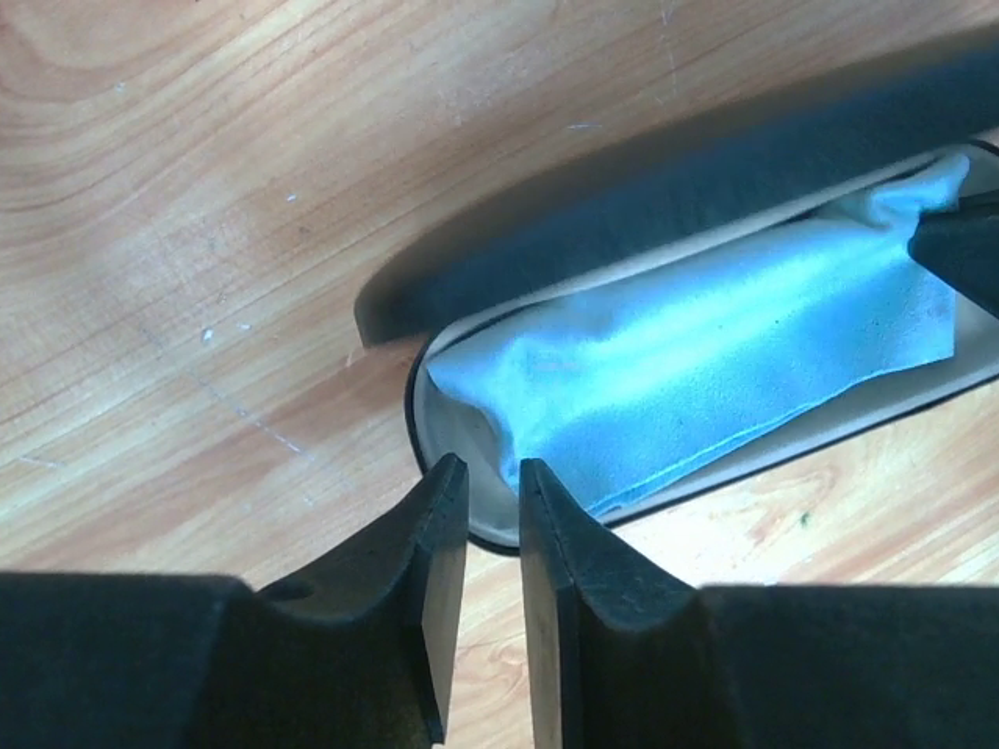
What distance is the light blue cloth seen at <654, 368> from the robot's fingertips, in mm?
It measures 46 millimetres.
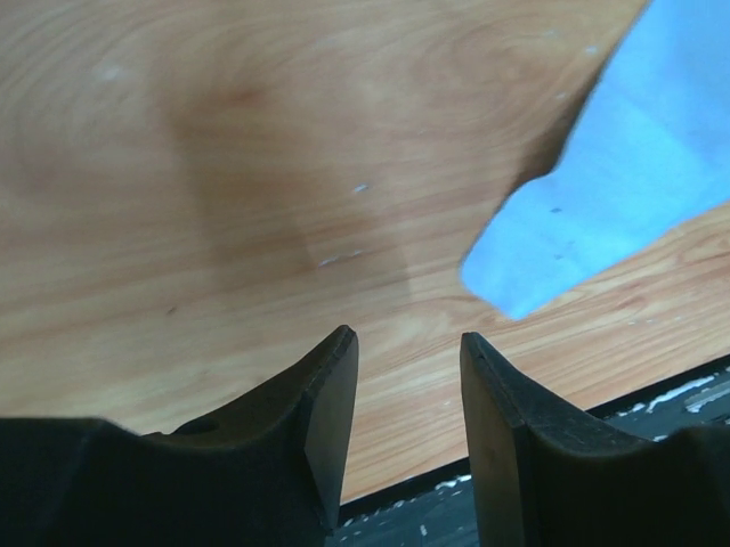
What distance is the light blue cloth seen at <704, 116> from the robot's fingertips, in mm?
It measures 126 millimetres.
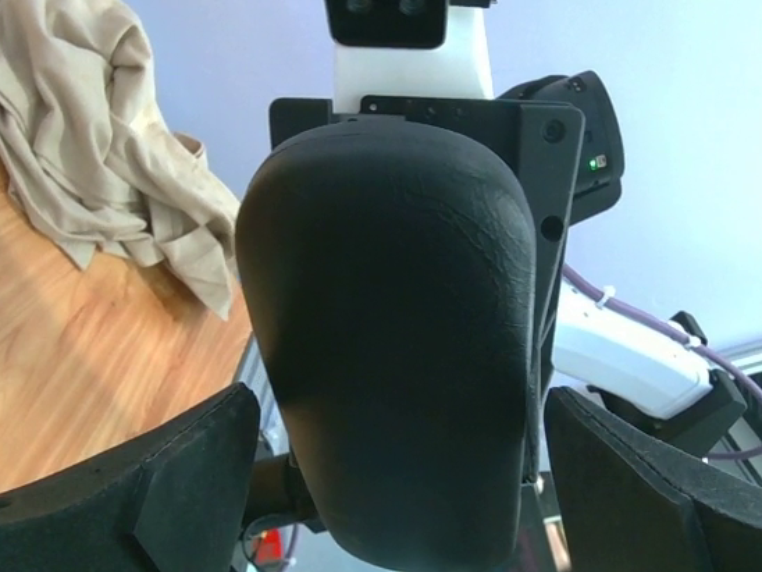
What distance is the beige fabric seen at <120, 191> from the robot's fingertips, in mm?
It measures 388 millimetres.
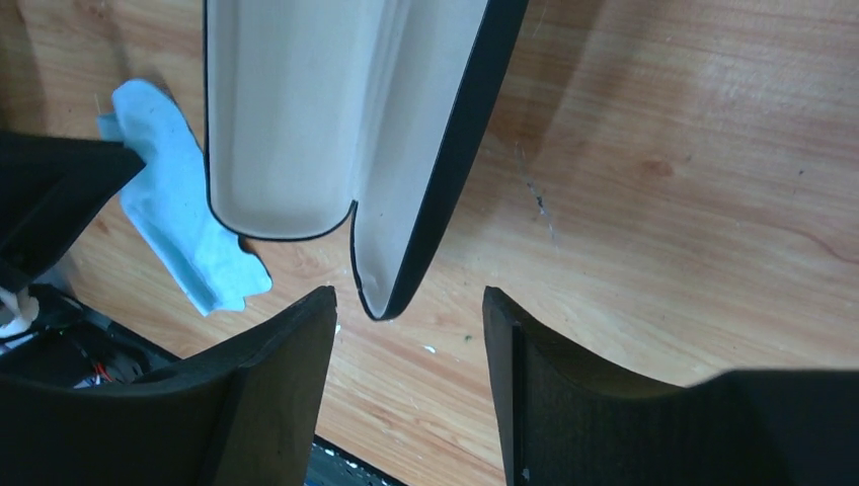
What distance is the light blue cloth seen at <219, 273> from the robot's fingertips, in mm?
It measures 187 millimetres.
